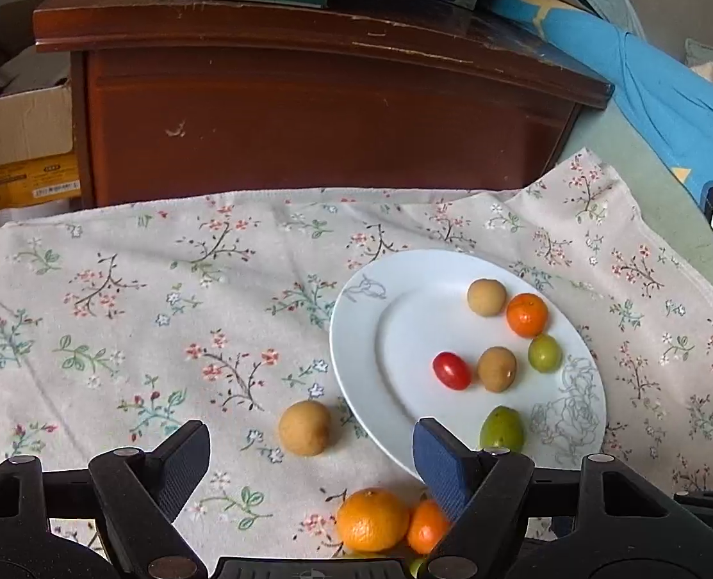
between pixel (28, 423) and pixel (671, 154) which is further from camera pixel (671, 154)
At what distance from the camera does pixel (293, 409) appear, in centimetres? 23.7 cm
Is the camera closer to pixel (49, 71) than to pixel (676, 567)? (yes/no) no
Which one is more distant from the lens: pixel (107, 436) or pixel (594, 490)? pixel (107, 436)
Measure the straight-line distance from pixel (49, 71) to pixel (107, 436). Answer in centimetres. 48.2 cm
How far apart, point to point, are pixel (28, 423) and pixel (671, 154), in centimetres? 52.3 cm
